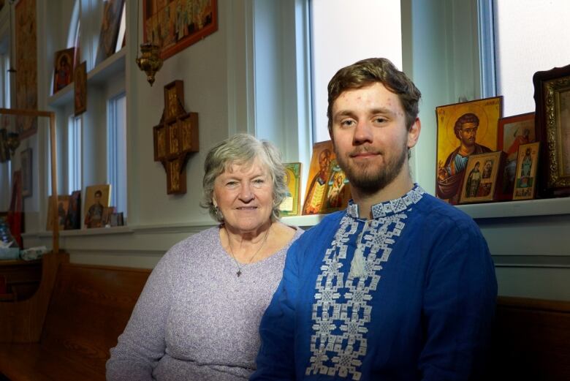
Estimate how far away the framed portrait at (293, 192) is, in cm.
311.5
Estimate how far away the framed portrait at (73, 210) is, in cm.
592.6
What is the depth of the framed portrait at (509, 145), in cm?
207.6
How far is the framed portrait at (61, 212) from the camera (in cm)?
618.0
